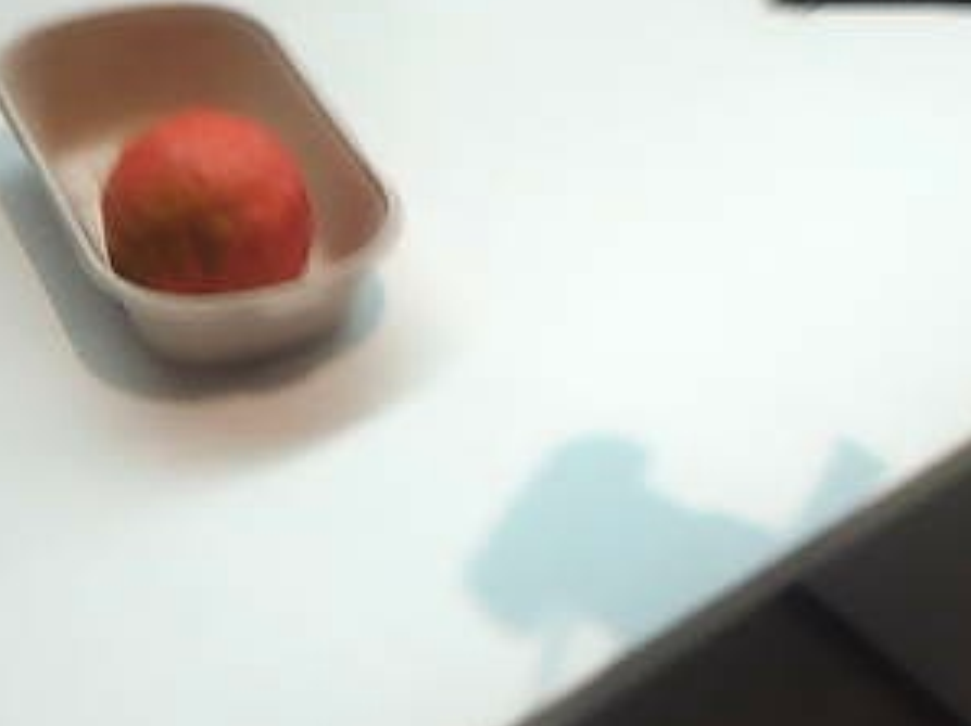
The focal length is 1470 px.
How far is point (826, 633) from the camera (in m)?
1.43
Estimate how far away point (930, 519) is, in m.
1.23
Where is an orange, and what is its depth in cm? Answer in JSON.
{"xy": [206, 200], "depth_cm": 50.0}
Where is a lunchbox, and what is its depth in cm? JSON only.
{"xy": [40, 83], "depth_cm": 58.6}
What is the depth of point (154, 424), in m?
0.51
